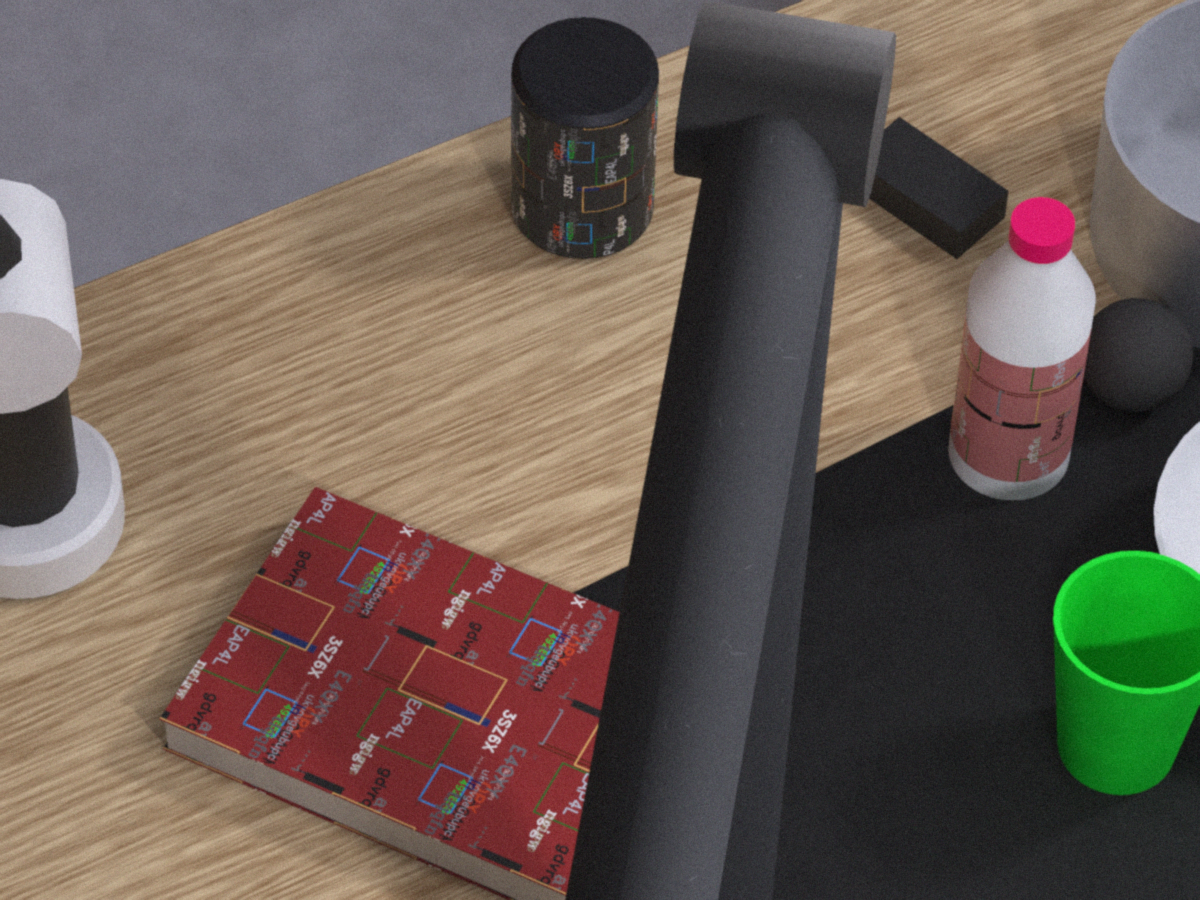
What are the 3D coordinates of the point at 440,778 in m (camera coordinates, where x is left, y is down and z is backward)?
(0.074, 0.152, -2.044)

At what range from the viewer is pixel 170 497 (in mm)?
2173

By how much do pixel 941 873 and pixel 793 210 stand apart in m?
0.720

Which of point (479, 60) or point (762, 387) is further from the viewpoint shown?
point (479, 60)

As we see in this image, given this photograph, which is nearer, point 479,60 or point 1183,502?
point 1183,502

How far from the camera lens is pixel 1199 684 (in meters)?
1.999

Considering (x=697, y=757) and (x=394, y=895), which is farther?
(x=394, y=895)

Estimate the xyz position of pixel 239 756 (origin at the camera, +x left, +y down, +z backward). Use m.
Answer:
(0.168, 0.143, -2.056)

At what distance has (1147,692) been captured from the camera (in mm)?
1988

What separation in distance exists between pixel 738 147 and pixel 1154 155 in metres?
0.946

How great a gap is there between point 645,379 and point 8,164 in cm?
128.3

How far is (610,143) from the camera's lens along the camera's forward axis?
7.204 ft

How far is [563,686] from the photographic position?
81.75 inches

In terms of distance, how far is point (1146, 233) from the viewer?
7.223 feet

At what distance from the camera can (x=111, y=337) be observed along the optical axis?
7.326 feet

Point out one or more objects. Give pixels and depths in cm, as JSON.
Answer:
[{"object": "cup", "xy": [1129, 645], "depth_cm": 207.8}, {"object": "block", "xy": [935, 190], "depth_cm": 227.3}]

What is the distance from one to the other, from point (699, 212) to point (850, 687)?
739mm

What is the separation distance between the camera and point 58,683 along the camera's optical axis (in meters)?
2.105
